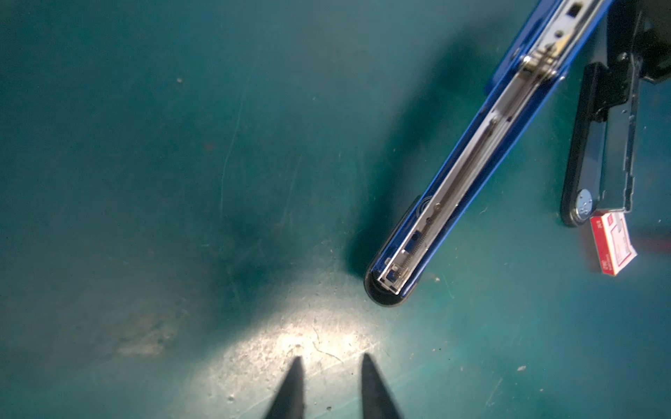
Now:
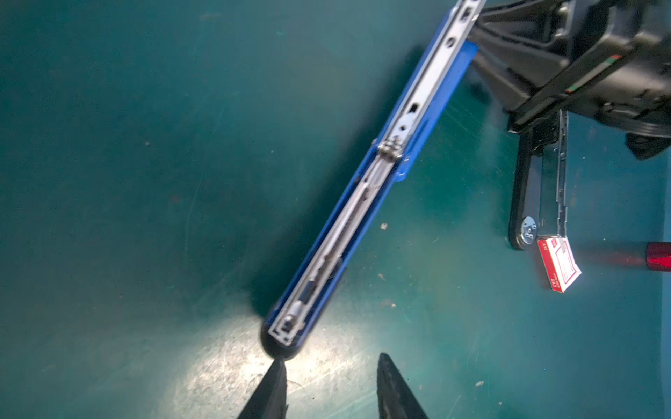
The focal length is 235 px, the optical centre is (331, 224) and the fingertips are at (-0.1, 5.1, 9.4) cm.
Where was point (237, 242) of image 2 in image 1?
[275, 200]
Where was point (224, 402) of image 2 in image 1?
[261, 372]
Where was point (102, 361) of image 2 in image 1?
[134, 322]
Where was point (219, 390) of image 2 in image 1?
[256, 359]
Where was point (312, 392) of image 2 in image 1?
[351, 367]
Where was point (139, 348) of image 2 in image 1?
[173, 310]
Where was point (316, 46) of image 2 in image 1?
out of view
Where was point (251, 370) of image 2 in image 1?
[288, 341]
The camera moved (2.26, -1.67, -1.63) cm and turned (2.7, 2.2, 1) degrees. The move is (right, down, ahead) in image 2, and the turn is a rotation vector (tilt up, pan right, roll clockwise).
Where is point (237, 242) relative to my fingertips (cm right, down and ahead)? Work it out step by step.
In image 1: (275, 200)
Lens distortion: small, but non-square pixels can throw off triangulation
Estimated depth ≈ 15.0 cm
Right of the camera = (x - centre x) × depth / focal length = (237 - 331) × 15.0 / 235 = -6.0 cm
Down from the camera = (y - centre y) × depth / focal length = (242 - 224) × 15.0 / 235 = 1.1 cm
From the fingertips = (right, down, depth) - fingertips = (-6.0, 1.1, 15.0) - (-0.1, 5.1, 9.4) = (-5.9, -4.0, 5.6) cm
Would closing now pinch that exact spot? no
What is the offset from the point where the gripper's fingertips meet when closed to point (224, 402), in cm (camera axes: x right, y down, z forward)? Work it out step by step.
In image 1: (261, 372)
Lens distortion: small
Corrected for the turn = (261, 372) rotated by (-2.7, -2.2, -1) degrees = (251, 391)
Disparity in x = 251 - 224 = 27 px
Pixels from centre = 251 - 331 = -80 px
Depth = (focal length × move right - pixels from centre × move ahead) / disparity = (235 × 2.26 - (-80) × (-1.63)) / 27 = (531.1 - 130.4) / 27 = 400.7 / 27 = 14.8 cm
Right of the camera ≈ -6.8 cm
Down from the camera ≈ 10.4 cm
From the fingertips = (right, down, depth) - fingertips = (-6.8, 10.4, 14.8) - (-0.1, 5.1, 9.4) = (-6.7, 5.3, 5.4) cm
Would closing now pinch that exact spot? no
